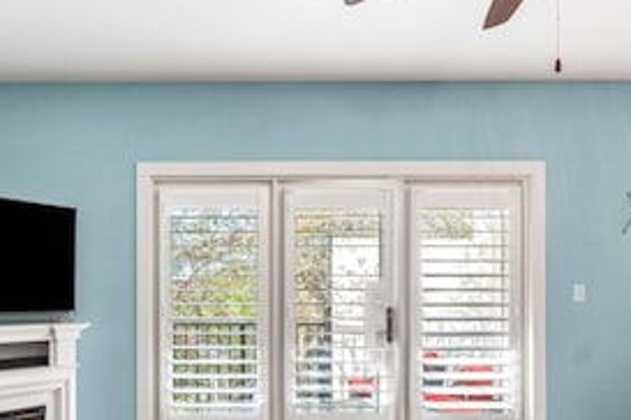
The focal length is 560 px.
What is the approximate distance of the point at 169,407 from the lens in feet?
11.0

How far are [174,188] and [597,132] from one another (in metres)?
2.74

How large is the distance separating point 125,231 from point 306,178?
1217 millimetres

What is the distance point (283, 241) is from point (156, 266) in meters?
0.84

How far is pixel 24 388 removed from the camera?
2577 mm

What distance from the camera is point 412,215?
3934mm

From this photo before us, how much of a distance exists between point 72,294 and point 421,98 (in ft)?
8.45

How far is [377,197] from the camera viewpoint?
389cm

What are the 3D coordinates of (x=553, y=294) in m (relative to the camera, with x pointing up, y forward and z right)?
(-0.59, 4.13, 1.44)

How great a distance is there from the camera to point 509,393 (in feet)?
13.0

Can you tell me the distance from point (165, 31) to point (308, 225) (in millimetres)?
1489

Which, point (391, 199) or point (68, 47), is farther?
point (391, 199)

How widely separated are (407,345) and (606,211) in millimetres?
1529

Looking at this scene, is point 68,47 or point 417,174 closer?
point 68,47

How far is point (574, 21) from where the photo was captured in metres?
3.42

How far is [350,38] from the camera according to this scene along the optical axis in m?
3.29

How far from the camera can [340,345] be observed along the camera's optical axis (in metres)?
3.68

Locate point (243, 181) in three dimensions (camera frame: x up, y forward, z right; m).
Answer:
(0.17, 3.68, -0.50)

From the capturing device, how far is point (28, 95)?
3.37m

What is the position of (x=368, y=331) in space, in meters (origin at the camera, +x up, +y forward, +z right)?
(-0.80, 3.74, 0.30)
